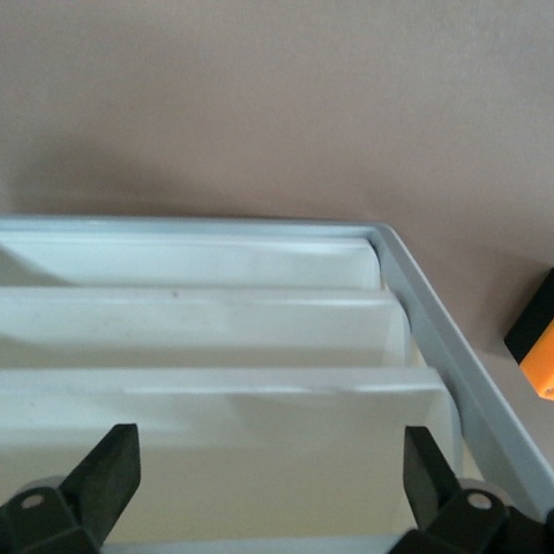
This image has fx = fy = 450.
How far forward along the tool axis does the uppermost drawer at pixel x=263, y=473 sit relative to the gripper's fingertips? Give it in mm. 33 millimeters
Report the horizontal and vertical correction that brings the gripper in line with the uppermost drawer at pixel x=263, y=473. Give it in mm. left by 7 millimeters / down by 26 millimeters
